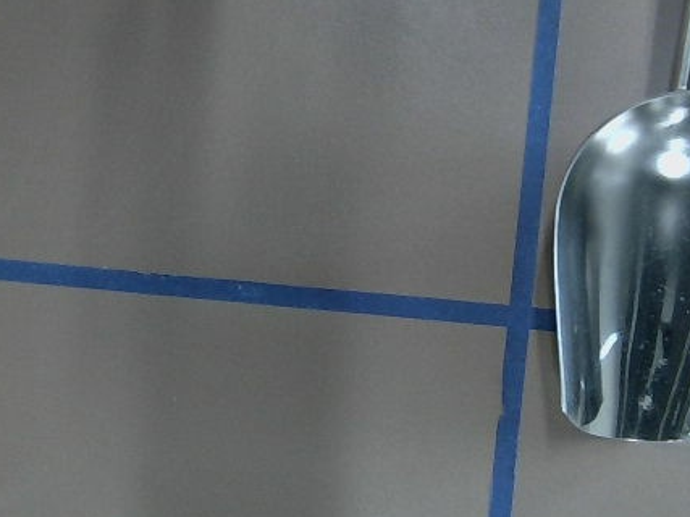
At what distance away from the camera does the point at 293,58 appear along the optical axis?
344 millimetres

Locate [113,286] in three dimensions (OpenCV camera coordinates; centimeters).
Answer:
(-10.5, 1.3, 34.4)

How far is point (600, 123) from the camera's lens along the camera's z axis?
334 millimetres

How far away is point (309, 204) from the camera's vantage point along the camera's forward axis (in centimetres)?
34.1

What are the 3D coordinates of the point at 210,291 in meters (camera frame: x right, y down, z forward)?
(-0.061, 0.015, 0.341)

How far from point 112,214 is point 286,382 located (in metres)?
0.111

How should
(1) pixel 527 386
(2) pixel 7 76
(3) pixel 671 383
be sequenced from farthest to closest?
(2) pixel 7 76, (1) pixel 527 386, (3) pixel 671 383

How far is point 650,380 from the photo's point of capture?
0.301 m

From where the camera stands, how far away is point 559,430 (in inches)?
12.93

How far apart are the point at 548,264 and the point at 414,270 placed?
0.060 m

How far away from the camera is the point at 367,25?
1.126 ft

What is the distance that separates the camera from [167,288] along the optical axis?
0.343m

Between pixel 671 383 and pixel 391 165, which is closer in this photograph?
pixel 671 383

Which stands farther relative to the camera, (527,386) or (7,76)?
(7,76)

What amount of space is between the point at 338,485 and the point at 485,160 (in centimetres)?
16.0

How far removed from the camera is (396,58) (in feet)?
1.120

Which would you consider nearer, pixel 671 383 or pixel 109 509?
pixel 671 383

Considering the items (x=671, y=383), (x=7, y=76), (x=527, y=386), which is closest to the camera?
(x=671, y=383)

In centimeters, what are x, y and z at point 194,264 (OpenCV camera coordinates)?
(-6.8, 0.3, 34.2)

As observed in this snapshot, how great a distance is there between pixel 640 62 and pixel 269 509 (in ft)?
0.858

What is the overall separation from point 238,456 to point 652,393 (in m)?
0.181

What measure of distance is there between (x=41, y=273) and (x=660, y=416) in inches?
10.95

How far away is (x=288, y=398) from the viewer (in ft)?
1.105
